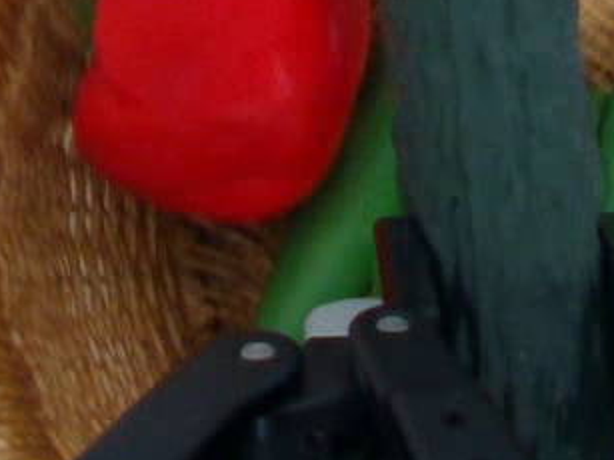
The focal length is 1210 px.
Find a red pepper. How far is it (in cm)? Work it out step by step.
Pixel: (223, 37)
Edge pixels: (94, 22), (362, 75)
Apparent size = sqrt((362 - 94)^2 + (75 - 22)^2) = 273 px
Actual size: about 6.3 cm
Distance = focal length * actual size / apparent size = 1210 * 6.3 / 273 = 27.9 cm
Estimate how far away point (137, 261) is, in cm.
31.3
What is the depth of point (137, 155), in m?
0.27
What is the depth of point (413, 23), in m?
0.18
